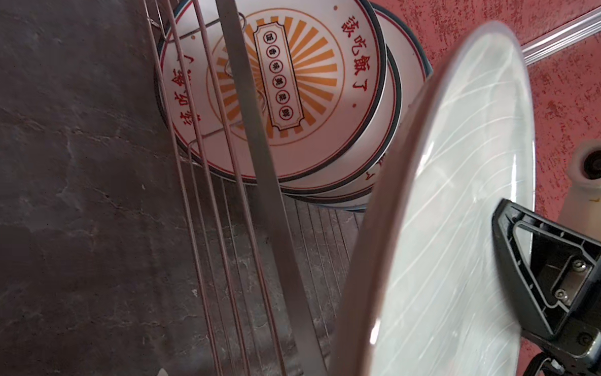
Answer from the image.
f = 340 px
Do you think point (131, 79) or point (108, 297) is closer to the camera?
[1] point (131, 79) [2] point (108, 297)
2
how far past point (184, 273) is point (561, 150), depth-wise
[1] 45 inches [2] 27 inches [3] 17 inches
3
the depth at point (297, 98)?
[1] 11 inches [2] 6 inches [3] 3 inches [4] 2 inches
1
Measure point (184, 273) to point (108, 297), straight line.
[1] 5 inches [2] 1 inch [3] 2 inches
3
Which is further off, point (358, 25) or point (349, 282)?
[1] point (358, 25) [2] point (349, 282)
1
